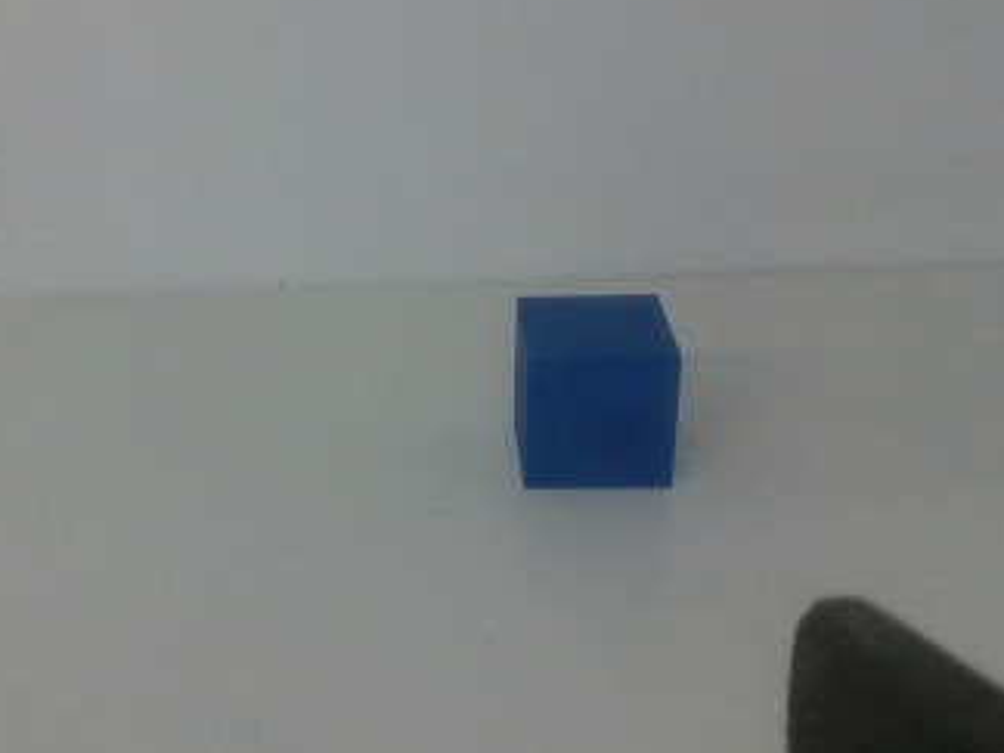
1. What's the blue cube's width?
5.4 cm
2. How far from the camera would you say the blue cube is?
46.4 cm
